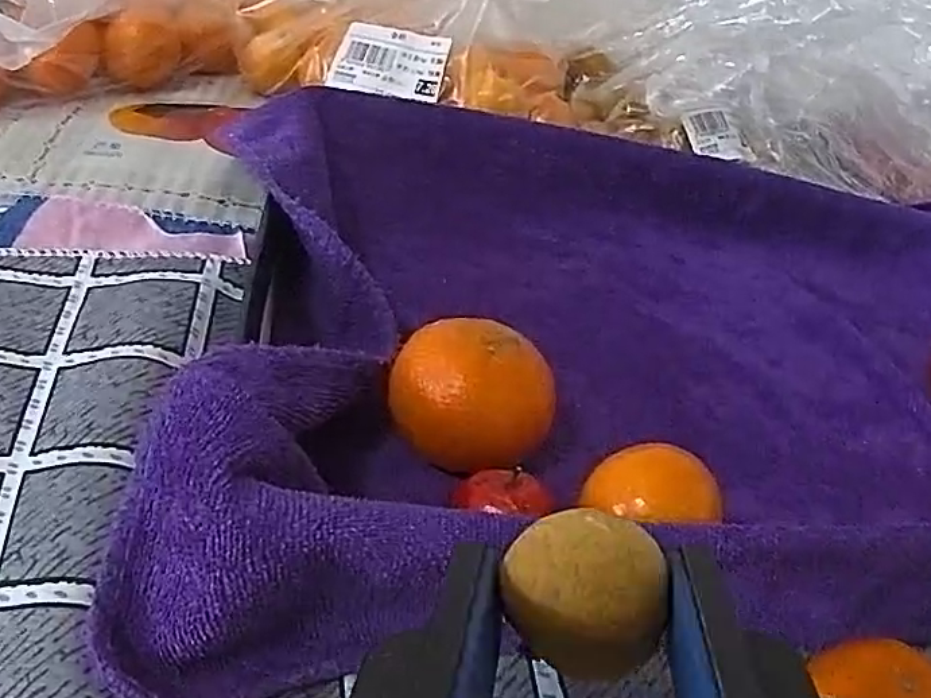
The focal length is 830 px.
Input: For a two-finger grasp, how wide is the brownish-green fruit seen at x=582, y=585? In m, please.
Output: 0.023 m, roughly.
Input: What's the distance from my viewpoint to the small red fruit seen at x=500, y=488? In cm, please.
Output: It's roughly 17.5 cm from the lens.
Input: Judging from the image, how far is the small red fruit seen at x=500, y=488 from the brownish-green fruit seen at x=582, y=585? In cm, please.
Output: That's roughly 7.0 cm.
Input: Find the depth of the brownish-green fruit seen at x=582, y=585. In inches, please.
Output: About 4.2 in from the camera.
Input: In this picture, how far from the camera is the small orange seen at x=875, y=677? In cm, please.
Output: The depth is 15.9 cm.
